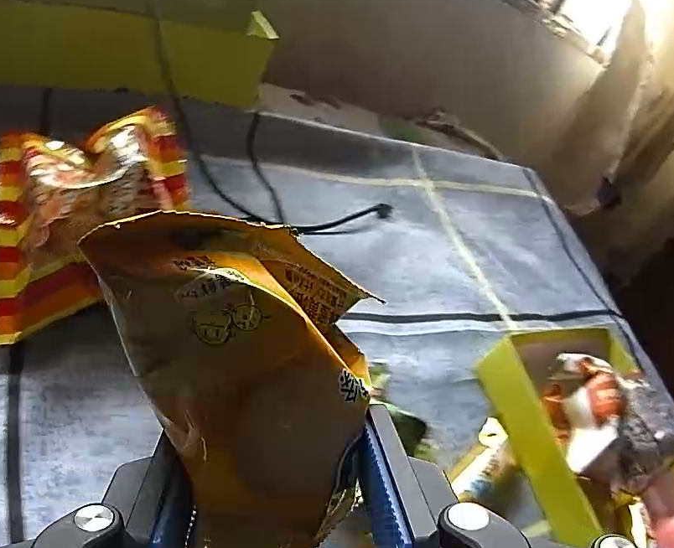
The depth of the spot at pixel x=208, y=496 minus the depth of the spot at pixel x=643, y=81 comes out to -22 inches.
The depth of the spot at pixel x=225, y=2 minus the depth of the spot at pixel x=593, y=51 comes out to -16 inches.
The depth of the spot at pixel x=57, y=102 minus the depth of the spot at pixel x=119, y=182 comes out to 4 inches.
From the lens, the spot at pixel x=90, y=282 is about 8 inches away.
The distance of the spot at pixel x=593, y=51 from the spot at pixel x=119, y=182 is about 32 inches.
